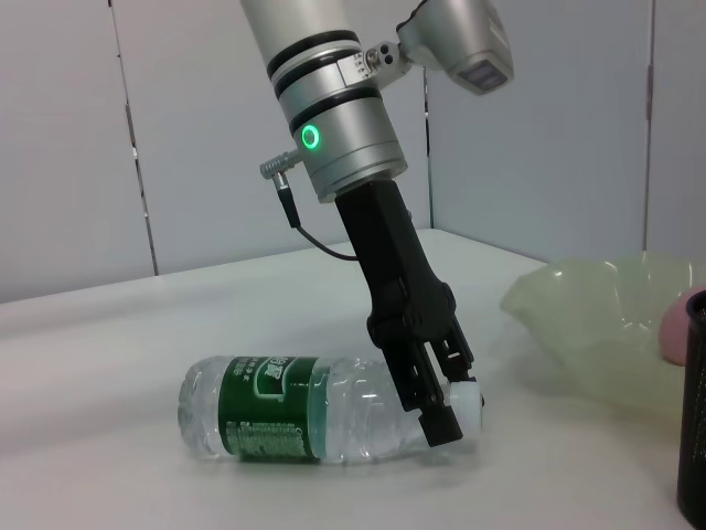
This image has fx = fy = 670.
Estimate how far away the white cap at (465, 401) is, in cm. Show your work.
Physical size ≈ 3.2 cm
Edge pixels: (464, 381), (468, 439)
Apparent size = √((468 − 464)² + (439 − 381)²) = 58 px
Depth = focal length × physical size / apparent size = 670 × 3.2 / 58 = 37.0 cm
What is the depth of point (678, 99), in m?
0.570
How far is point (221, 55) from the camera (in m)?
0.827
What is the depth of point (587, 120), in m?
0.669
